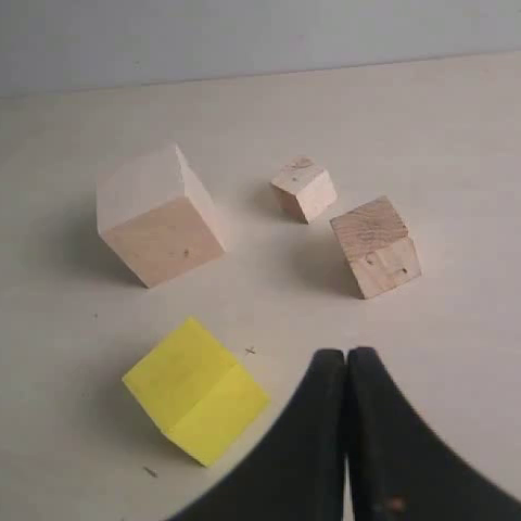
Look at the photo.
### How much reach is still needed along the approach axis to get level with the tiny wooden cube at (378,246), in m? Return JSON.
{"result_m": 0.256}

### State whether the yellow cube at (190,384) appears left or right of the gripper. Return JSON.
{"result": "left"}

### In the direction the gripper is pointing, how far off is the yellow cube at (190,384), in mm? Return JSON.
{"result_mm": 184}

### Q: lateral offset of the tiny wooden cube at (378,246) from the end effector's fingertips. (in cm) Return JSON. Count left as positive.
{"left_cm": -3.0}

